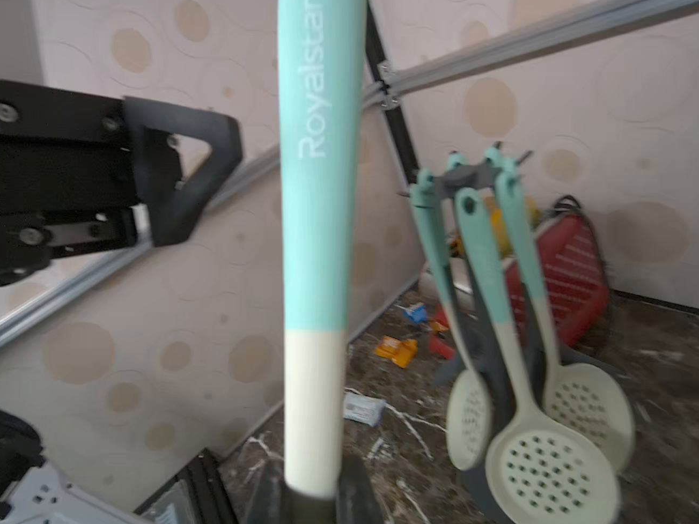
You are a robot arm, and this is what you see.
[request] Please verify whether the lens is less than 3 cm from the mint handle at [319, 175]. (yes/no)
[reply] No
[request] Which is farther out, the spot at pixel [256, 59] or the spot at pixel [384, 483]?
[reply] The spot at pixel [256, 59]
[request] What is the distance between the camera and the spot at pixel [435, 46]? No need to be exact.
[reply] 70 cm
